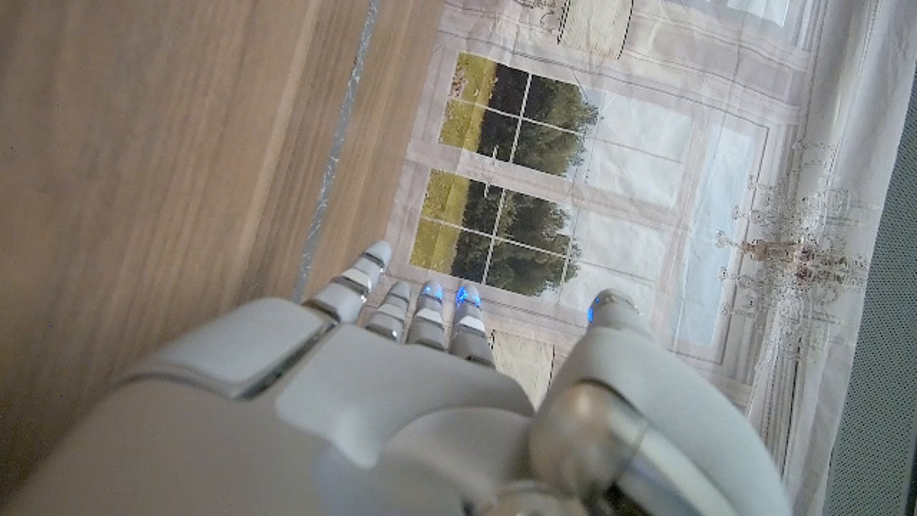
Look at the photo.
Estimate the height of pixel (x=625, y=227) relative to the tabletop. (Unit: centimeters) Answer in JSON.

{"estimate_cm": 38.3}

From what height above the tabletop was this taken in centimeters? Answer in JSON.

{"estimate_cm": 11.3}

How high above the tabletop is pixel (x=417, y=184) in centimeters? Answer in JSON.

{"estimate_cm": 3.0}

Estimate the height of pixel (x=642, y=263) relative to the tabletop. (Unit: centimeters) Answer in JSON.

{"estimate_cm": 42.7}

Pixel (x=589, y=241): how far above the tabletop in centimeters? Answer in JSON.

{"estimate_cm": 33.0}

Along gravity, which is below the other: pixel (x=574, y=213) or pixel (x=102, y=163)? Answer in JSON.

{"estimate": "pixel (x=102, y=163)"}

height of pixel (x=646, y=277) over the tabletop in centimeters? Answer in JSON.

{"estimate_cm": 43.9}

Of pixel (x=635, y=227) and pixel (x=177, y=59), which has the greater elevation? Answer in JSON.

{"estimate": "pixel (x=635, y=227)"}

